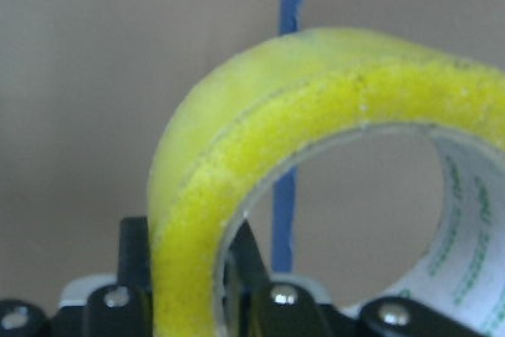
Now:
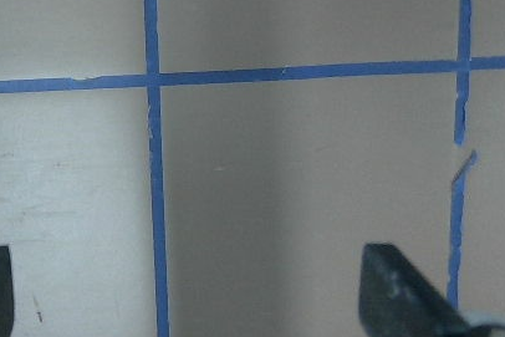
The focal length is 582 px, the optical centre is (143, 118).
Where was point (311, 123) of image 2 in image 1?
[8, 35]
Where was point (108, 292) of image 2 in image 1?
out of view
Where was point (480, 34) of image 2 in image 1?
out of view
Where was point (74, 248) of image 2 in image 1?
out of view
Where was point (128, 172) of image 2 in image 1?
out of view
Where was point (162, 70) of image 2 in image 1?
out of view
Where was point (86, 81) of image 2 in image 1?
out of view
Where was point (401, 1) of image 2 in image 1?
out of view
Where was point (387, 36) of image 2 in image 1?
out of view
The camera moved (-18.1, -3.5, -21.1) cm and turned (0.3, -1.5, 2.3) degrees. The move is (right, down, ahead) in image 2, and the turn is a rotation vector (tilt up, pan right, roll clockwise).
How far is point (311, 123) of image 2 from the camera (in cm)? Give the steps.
Match in image 1: (8, 35)
Lens distortion: small
Without the rotation = (8, 35) rotated by (-0.3, 1.5, -2.3) degrees = (21, 44)
Shift in x = 21 - 311 = -290 px
Pixels from centre = 21 - 143 = -122 px
Depth = (focal length · move right - pixels from centre · move ahead) / shift = (582 · (-18.1) - (-122) · (-21.1)) / (-290) = (-10534.2 - 2574.2) / (-290) = -13108.4 / (-290) = 45.2 cm
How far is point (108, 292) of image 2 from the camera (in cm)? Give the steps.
Match in image 1: out of view, so can't triangulate
Depth ≈ 47.4 cm
